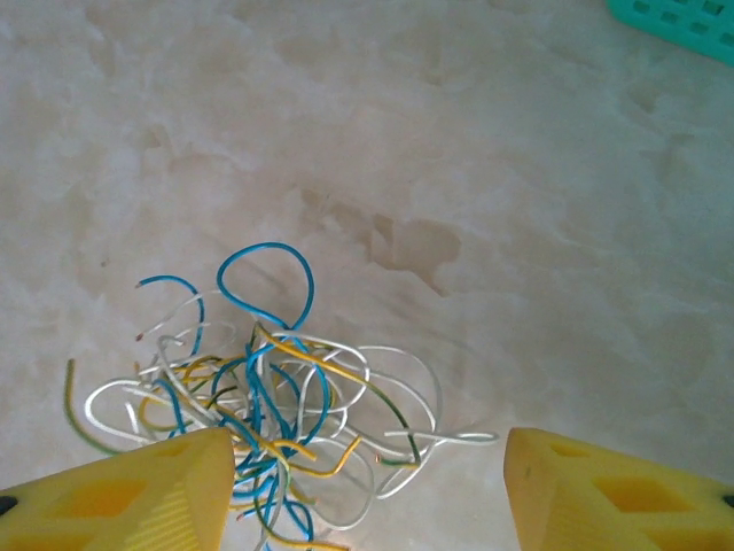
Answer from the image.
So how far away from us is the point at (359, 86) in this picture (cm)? 20.9 cm
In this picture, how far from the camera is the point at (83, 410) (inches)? 8.4 in
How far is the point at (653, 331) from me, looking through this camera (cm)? 16.5 cm
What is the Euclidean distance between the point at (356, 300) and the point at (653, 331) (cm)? 11.4 cm
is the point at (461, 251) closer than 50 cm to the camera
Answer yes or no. yes
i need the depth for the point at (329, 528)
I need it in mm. 180 mm
